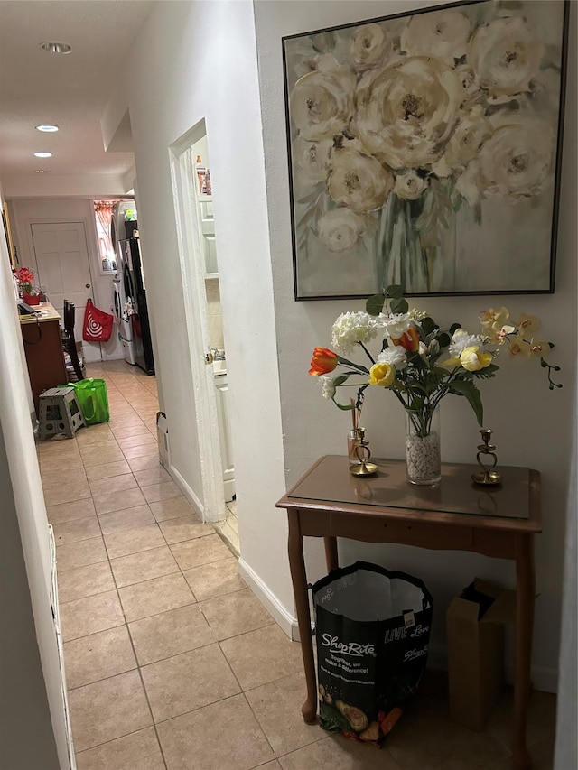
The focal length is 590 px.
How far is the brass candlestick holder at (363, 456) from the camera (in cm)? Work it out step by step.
Edges: (351, 430), (367, 478)
True size ≈ 15.8 cm
Apparent size = √((367 − 351)² + (478 − 430)²) = 51 px
Distance = focal length × true size / apparent size = 590 × 15.8 / 51 = 182.8 cm
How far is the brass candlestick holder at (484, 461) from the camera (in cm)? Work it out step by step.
Edges: (481, 428), (492, 487)
True size ≈ 17.5 cm
Apparent size = √((492 − 481)² + (487 − 428)²) = 60 px
Distance = focal length × true size / apparent size = 590 × 17.5 / 60 = 172.1 cm
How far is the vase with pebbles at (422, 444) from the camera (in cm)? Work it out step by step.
Edges: (434, 410), (436, 485)
True size ≈ 22.1 cm
Apparent size = √((436 − 434)² + (485 − 410)²) = 75 px
Distance = focal length × true size / apparent size = 590 × 22.1 / 75 = 173.9 cm
